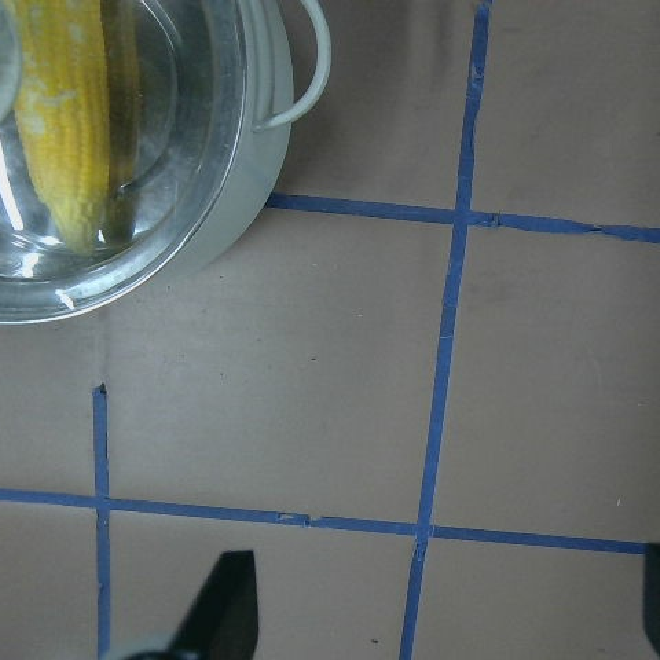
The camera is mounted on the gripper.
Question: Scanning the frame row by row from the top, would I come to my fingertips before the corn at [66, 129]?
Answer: No.

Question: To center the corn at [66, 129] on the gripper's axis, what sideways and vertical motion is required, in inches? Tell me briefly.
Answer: You'd move 7.3 inches left and 5.6 inches up.

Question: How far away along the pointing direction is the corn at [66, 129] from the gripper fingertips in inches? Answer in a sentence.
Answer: In the gripper's forward direction, the gap from the tips to the corn at [66, 129] measures 7.4 inches.

